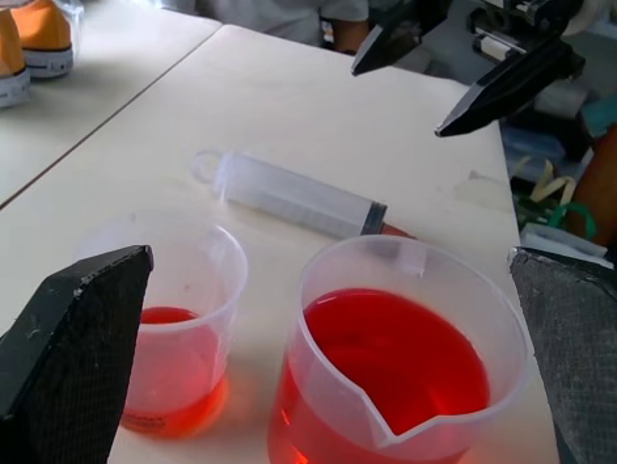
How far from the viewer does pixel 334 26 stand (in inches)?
43.24

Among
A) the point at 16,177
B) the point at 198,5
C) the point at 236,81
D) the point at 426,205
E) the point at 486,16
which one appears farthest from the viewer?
the point at 198,5

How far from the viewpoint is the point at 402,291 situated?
26.0 centimetres

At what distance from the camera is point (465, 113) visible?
26.8cm

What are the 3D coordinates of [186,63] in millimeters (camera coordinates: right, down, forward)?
(-149, -206, 621)

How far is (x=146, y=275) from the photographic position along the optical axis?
100mm

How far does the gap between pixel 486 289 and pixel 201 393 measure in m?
0.14

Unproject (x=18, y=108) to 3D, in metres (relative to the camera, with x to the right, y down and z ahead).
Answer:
(-0.270, -0.116, 0.465)

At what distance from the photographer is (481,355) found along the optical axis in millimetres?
236

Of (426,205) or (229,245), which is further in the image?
(426,205)

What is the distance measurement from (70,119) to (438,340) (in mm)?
391

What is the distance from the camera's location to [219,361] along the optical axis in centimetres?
24.4

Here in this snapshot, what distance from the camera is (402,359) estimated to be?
262mm

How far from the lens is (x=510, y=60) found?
0.897ft

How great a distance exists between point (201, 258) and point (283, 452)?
0.10m

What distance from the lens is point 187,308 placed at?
0.28 m

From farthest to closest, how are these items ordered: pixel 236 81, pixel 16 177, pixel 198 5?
pixel 198 5 → pixel 236 81 → pixel 16 177

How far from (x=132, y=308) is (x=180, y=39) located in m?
0.67

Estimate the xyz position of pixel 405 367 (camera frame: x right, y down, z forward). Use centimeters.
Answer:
(4.8, 6.8, 26.1)

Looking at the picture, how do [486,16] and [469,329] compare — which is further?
[486,16]

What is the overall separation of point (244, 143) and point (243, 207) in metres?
0.10

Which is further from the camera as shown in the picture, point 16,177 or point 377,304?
point 16,177

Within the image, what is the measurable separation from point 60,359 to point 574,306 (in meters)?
0.07
